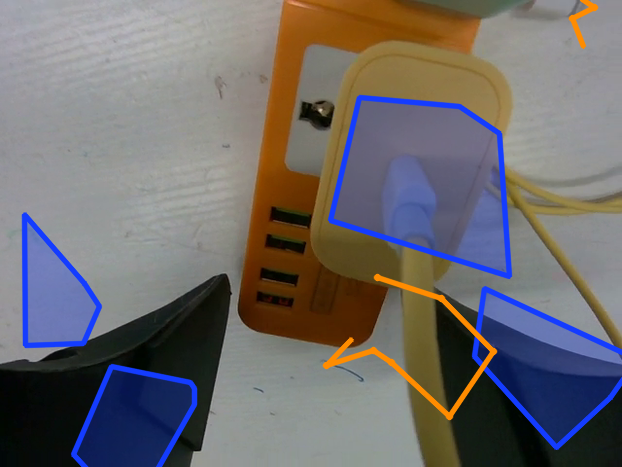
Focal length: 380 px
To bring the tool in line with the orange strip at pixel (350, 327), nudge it right.
